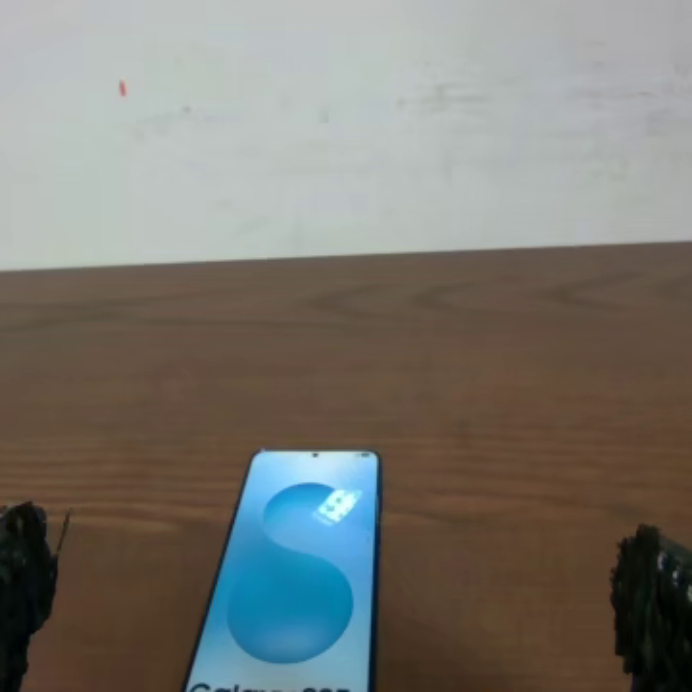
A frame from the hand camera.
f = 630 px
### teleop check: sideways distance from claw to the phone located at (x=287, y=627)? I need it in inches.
left by 0.7 inches

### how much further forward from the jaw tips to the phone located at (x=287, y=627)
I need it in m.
0.112 meters

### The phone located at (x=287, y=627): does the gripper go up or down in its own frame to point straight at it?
down

